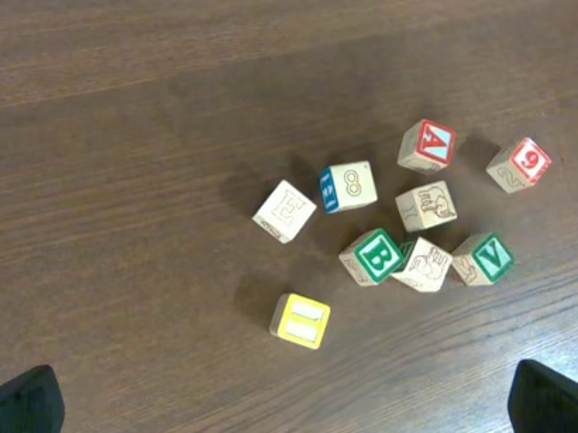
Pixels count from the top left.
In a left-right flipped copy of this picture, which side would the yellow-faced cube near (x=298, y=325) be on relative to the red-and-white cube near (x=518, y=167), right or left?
Right.
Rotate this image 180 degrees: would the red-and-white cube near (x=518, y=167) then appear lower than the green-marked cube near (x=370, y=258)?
Yes.
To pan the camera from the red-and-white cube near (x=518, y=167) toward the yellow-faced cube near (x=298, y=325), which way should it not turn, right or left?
Right.
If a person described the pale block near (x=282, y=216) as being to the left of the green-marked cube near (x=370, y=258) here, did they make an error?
No.
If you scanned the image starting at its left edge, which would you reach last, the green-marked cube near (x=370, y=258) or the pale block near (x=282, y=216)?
The green-marked cube.
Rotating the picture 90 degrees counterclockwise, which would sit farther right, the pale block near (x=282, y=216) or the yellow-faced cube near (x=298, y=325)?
The yellow-faced cube.
